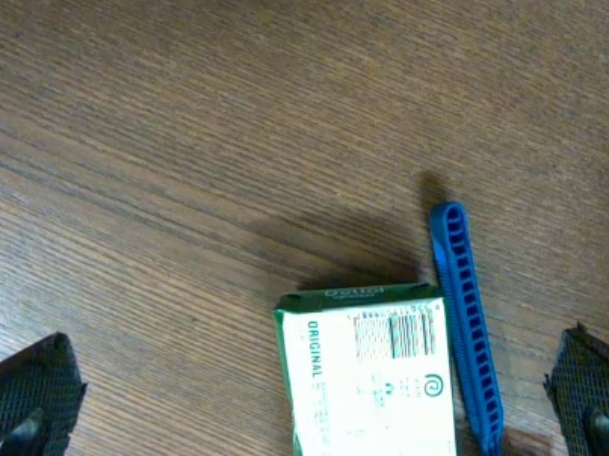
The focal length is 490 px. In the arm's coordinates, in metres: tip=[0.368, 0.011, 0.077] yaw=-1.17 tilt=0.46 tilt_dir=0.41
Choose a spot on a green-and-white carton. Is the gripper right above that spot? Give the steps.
Green-and-white carton: at (364, 352)
Where the gripper would land: (317, 281)
Error right in the picture ≈ 0.015 m
Error up in the picture ≈ -0.018 m
Picture right, in the arm's axes = (cos(yaw), sin(yaw)) = (cos(-1.17), sin(-1.17)) = (0.390, -0.921)
Picture up, in the arm's axes = (-sin(yaw), cos(yaw)) = (0.921, 0.390)
Move = error right · picture right + error up · picture up = 0.015 · (0.390, -0.921) + (-0.018) · (0.921, 0.390) = (-0.011, -0.021) m
Target = tip + move = (0.368, 0.011) + (-0.011, -0.021) = (0.357, -0.010) m
Length of the move = √((-0.011)² + (-0.021)²) = 0.024 m
Lined up (within 0.02 m)? 0.024 ≥ 0.02, so no
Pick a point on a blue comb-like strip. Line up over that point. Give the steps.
Blue comb-like strip: at (448, 215)
Where the gripper would land: (317, 281)
Error right in the picture ≈ 0.046 m
Error up in the picture ≈ 0.024 m
Picture right, in the arm's axes = (cos(yaw), sin(yaw)) = (cos(-1.17), sin(-1.17)) = (0.390, -0.921)
Picture up, in the arm's axes = (-sin(yaw), cos(yaw)) = (0.921, 0.390)
Move = error right · picture right + error up · picture up = 0.046 · (0.390, -0.921) + 0.024 · (0.921, 0.390) = (0.040, -0.033) m
Target = tip + move = (0.368, 0.011) + (0.040, -0.033) = (0.408, -0.022) m
Length of the move = √(0.040² + (-0.033)²) = 0.052 m
Lined up already (within 0.02 m)? 0.052 ≥ 0.02, so no
